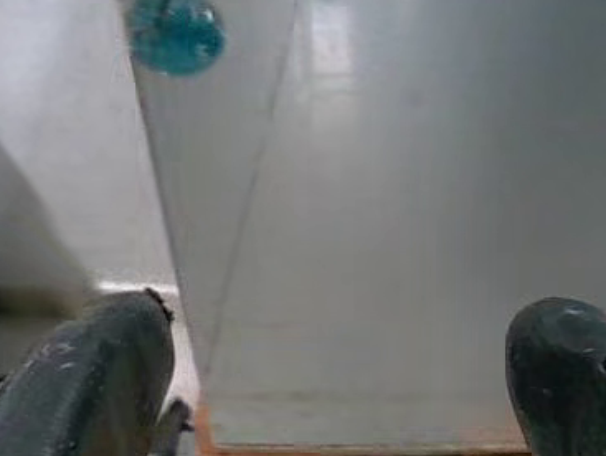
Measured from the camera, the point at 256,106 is 57.0 cm away.
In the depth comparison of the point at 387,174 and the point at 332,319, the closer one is the point at 387,174.
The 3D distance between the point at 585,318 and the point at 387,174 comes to 51.3 cm.
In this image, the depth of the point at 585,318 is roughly 8.9 cm.
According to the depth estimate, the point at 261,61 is 54.9 cm from the camera.
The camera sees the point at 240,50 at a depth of 54.6 cm.
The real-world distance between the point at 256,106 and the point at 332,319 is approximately 24.4 cm.
